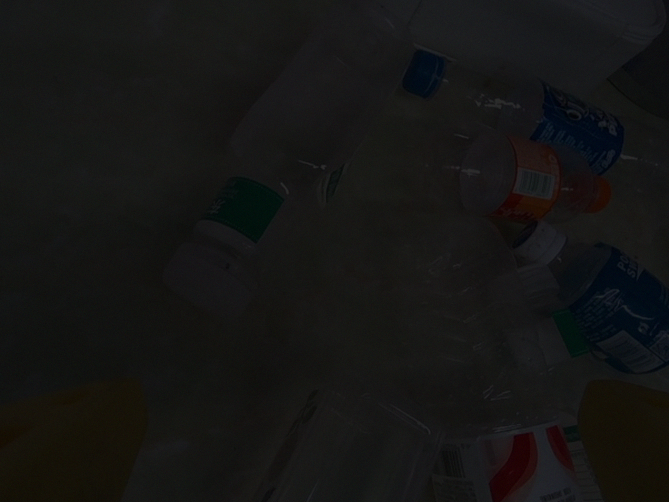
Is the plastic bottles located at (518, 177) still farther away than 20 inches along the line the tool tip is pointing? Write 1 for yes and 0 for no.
0
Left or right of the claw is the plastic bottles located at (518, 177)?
Right.
